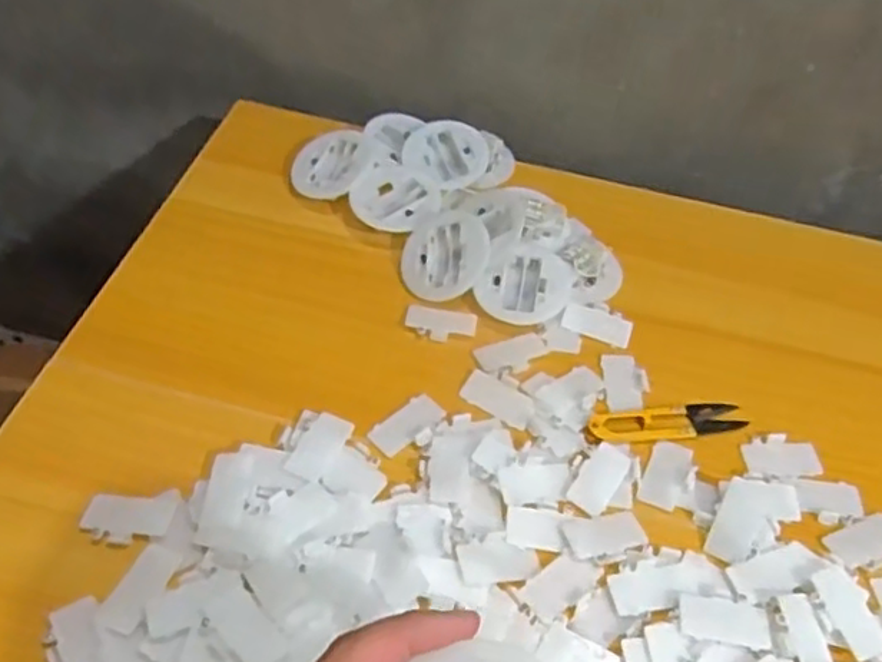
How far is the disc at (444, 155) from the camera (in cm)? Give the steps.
Edge pixels: (400, 155), (489, 155)
Real size ≈ 7.0 cm
Size in the image = 489 - 400 = 89 px
Focal length ≈ 810 px
Depth = focal length · real size / size in the image = 810 · 7.0 / 89 = 63.7 cm
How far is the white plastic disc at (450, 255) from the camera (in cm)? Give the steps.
Edge pixels: (445, 211), (444, 301)
Real size ≈ 6.4 cm
Size in the image = √((445 - 444)² + (301 - 211)²) = 90 px
Depth = focal length · real size / size in the image = 810 · 6.4 / 90 = 57.6 cm
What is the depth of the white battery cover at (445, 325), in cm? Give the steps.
Edge pixels: (404, 319), (475, 331)
Real size ≈ 5.0 cm
Size in the image = √((475 - 404)² + (331 - 319)²) = 72 px
Depth = focal length · real size / size in the image = 810 · 5.0 / 72 = 56.2 cm
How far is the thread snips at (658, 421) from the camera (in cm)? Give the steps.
Edge pixels: (589, 434), (744, 420)
Real size ≈ 9.9 cm
Size in the image = √((744 - 589)² + (434 - 420)²) = 156 px
Depth = focal length · real size / size in the image = 810 · 9.9 / 156 = 51.4 cm
